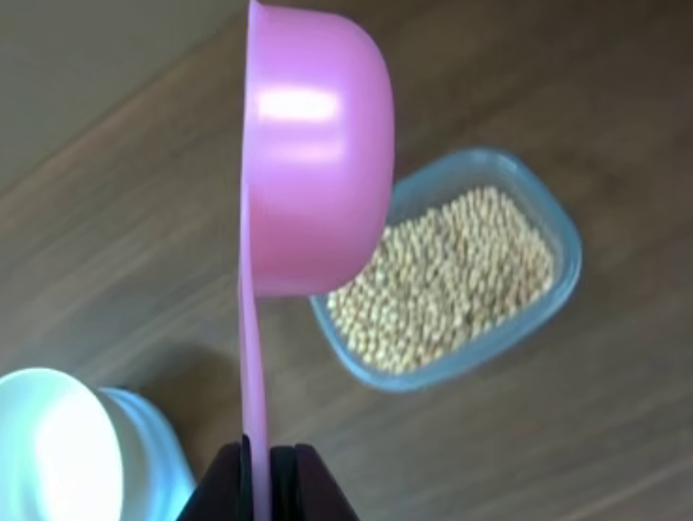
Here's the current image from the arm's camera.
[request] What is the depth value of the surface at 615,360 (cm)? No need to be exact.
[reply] Roughly 41 centimetres
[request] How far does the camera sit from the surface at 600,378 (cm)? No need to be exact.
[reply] Roughly 41 centimetres
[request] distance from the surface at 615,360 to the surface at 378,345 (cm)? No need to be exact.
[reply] Roughly 15 centimetres
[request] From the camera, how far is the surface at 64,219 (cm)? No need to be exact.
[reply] Roughly 58 centimetres
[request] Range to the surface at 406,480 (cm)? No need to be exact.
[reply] Roughly 43 centimetres
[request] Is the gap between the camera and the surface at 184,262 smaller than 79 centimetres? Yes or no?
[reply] Yes
